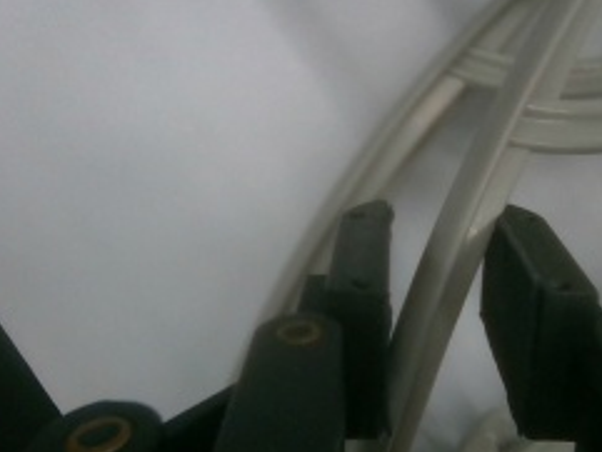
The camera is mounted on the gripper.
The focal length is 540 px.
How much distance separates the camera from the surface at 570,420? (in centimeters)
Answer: 7.2 centimeters.
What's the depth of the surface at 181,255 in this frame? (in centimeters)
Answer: 16.3 centimeters.
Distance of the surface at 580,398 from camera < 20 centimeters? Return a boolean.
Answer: True
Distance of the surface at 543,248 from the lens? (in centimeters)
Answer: 7.9 centimeters.
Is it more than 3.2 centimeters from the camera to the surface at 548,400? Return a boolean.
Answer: True
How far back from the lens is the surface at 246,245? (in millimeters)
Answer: 161 millimeters.
